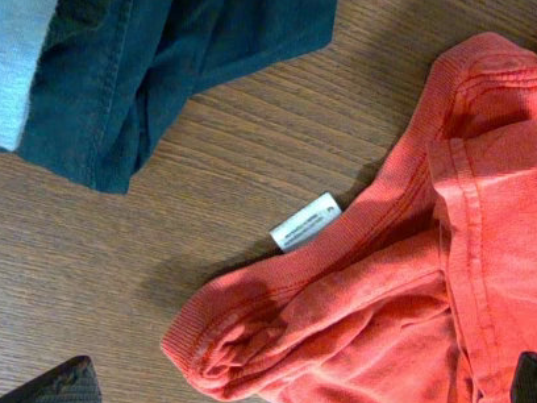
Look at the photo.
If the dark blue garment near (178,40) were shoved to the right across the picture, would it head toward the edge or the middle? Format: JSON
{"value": "the middle"}
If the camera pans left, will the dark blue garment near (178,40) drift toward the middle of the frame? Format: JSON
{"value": "yes"}
